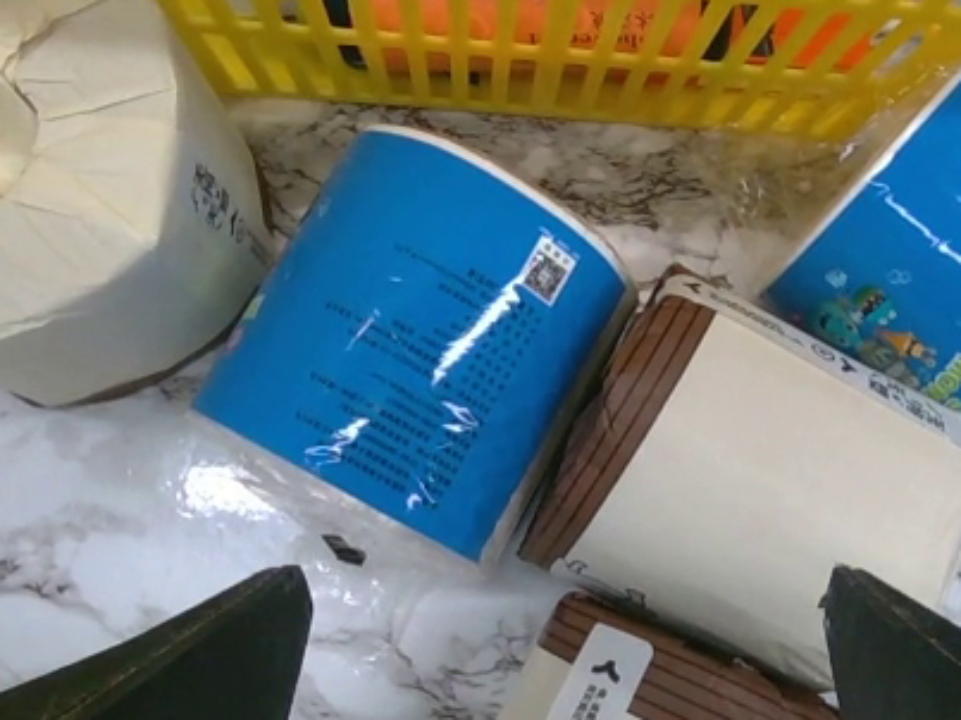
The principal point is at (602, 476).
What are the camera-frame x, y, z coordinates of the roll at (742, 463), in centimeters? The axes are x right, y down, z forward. (3.8, -0.3, 25.6)
